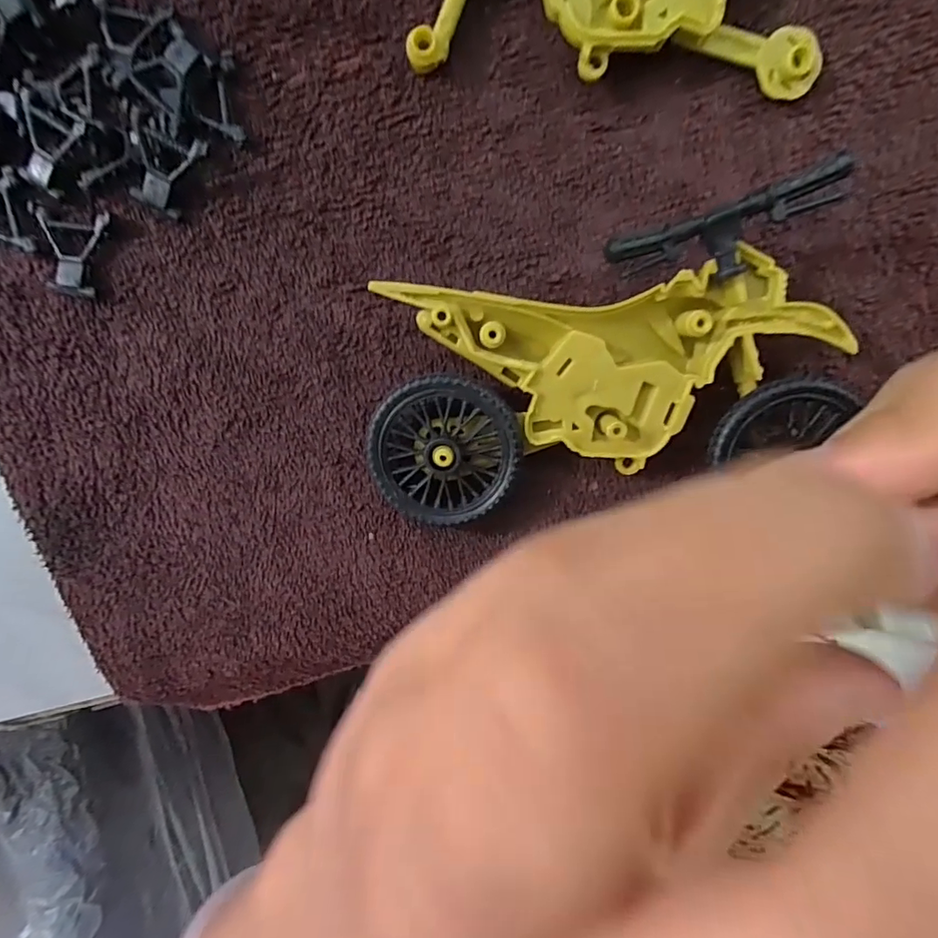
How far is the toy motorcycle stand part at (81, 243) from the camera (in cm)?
12.9
